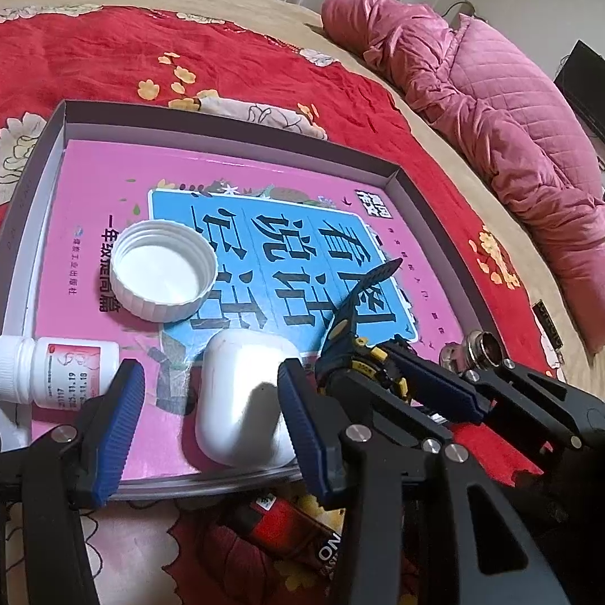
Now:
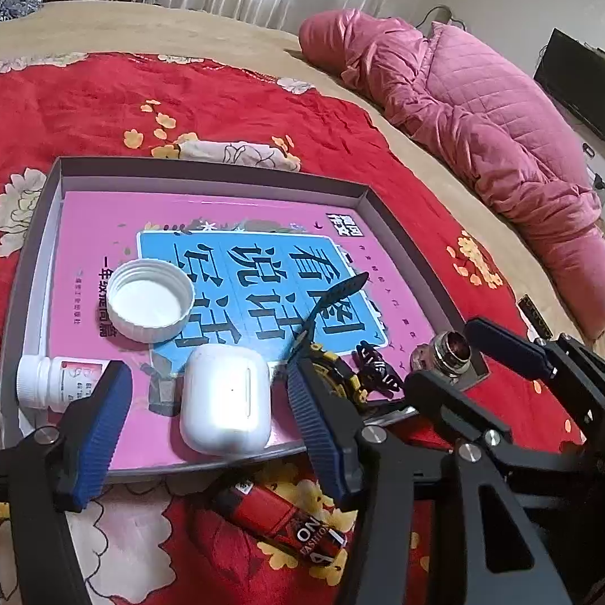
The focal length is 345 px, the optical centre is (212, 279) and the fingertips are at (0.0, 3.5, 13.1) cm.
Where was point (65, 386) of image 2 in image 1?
[53, 376]
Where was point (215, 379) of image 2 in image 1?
[239, 371]
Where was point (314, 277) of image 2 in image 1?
[345, 258]
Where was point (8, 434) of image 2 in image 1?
out of view
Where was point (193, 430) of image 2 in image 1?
[211, 433]
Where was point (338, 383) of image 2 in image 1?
[386, 387]
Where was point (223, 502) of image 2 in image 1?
[240, 519]
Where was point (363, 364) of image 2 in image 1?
[402, 361]
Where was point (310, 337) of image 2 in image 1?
[352, 328]
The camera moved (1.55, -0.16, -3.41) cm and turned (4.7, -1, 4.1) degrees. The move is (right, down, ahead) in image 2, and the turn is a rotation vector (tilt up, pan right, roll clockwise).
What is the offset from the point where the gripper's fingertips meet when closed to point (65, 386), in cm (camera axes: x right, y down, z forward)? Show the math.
Match in image 1: (53, 376)
Lens distortion: noticeable, but triangulation still works here
Corrected for the turn = (53, 376) rotated by (-4.7, 1, -4.1) degrees = (64, 418)
Disparity in y = 418 - 386 = 32 px
Pixels from centre = 418 - 279 = 139 px
Depth = (focal length × move down - pixels from centre × move ahead) / disparity = (345 × (-0.16) - 139 × (-3.41)) / 32 = (-55.2 - (-473.99)) / 32 = 418.79 / 32 = 13.1 cm
Right of the camera ≈ -6.2 cm
Down from the camera ≈ 4.5 cm
Offset = (right, down, depth) - fingertips = (-6.2, 4.5, 13.1) - (0.0, 3.5, 13.1) = (-6.2, 1.0, 0.0) cm
If I closed now, would that point be between the fingertips? no
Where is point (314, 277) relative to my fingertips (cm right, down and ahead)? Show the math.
Match in image 1: (345, 258)
Lens distortion: too large to triangulate
Estimated depth ≈ 25.5 cm
Right of the camera ≈ 7.7 cm
Down from the camera ≈ -0.1 cm
Offset = (right, down, depth) - fingertips = (7.7, -0.1, 25.5) - (0.0, 3.5, 13.1) = (7.7, -3.6, 12.4) cm
If I closed now, would that point be between the fingertips? no
